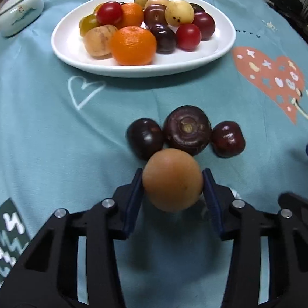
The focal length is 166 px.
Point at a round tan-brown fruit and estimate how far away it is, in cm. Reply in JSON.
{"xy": [172, 179], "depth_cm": 9.8}
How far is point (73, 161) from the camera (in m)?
0.12
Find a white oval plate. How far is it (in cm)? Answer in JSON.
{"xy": [65, 39], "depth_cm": 16.1}
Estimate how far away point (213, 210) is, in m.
0.08
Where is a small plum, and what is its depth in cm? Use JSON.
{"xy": [144, 137], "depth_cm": 12.0}
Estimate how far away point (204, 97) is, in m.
0.17
